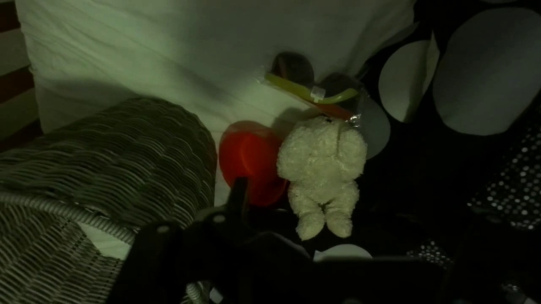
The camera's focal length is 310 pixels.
What is the distance between the camera and the stuffed bear at x=323, y=169 (meters)?
0.411
Which has the lower depth value, the point at x=90, y=164 or the point at x=6, y=282?
point at x=90, y=164
How much distance separates the camera from the point at x=341, y=22 (meters)?
0.394
Is the gap between the camera and the point at x=351, y=134 smaller than 0.7 m?
yes
Estimate the camera's range to the point at x=353, y=144. Answer in meters.
0.390
I want to know how far the point at x=304, y=47 is from the camera. Answer in meters.
0.413
Find the depth of the point at x=109, y=58. Answer in meters.
0.433
Estimate the real-world distance between the point at x=353, y=144 and the stuffed bear at x=323, y=169. Answer in meters.
0.051
